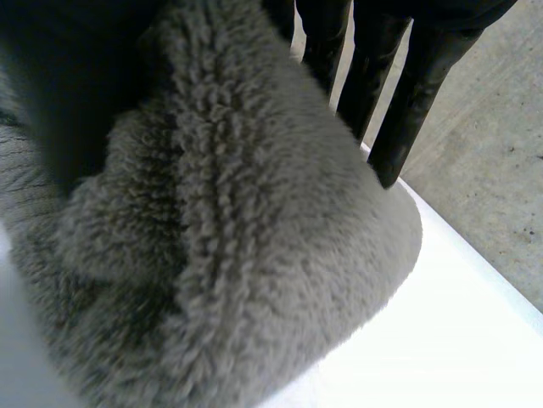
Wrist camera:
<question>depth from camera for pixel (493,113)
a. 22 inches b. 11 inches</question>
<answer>a</answer>
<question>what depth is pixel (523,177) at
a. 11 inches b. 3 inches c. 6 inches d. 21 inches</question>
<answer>d</answer>
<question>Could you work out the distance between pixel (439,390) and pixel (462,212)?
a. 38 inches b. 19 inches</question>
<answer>b</answer>
